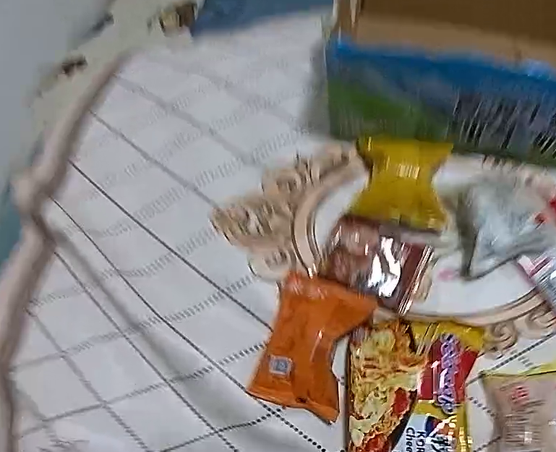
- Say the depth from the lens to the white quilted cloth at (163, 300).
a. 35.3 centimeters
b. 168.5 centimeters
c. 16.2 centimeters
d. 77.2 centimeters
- a. 35.3 centimeters
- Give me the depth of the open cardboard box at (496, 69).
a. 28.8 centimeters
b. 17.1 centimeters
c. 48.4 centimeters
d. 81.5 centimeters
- a. 28.8 centimeters
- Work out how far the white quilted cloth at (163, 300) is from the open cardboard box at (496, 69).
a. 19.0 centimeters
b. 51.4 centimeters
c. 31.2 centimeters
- c. 31.2 centimeters
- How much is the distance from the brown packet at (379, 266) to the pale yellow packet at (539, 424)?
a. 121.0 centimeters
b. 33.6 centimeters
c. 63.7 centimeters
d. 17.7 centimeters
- d. 17.7 centimeters
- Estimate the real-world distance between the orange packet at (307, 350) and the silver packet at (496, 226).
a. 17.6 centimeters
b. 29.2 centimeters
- a. 17.6 centimeters
